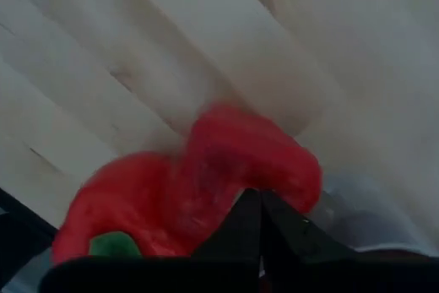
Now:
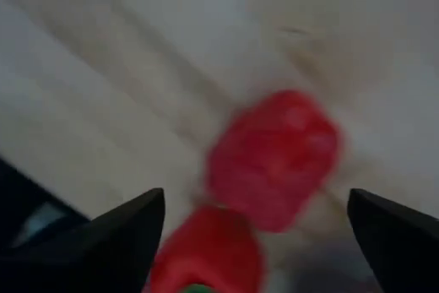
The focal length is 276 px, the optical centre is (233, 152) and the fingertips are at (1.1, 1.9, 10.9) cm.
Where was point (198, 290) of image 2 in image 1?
[115, 238]
